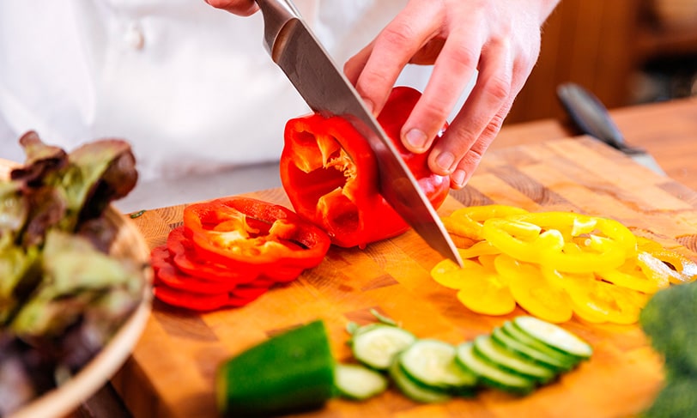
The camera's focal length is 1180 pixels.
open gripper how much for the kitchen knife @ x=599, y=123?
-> 2.2 cm.
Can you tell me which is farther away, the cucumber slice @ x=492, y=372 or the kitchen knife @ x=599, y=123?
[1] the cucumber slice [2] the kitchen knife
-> 2
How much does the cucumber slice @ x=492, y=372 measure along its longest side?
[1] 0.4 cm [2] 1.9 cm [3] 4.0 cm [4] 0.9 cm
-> 3
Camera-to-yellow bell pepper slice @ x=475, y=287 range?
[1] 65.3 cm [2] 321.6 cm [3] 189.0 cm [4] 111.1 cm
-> 1
